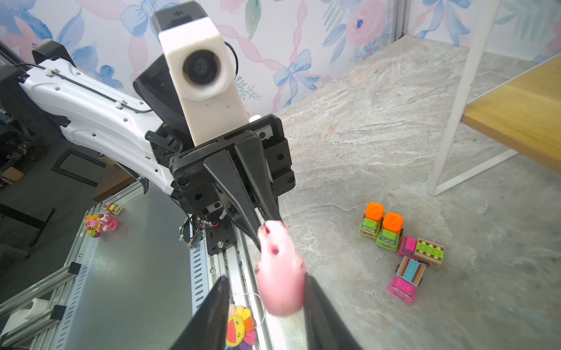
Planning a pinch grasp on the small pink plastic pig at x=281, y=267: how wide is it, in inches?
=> 0.9
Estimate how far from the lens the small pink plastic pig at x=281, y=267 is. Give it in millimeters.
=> 92
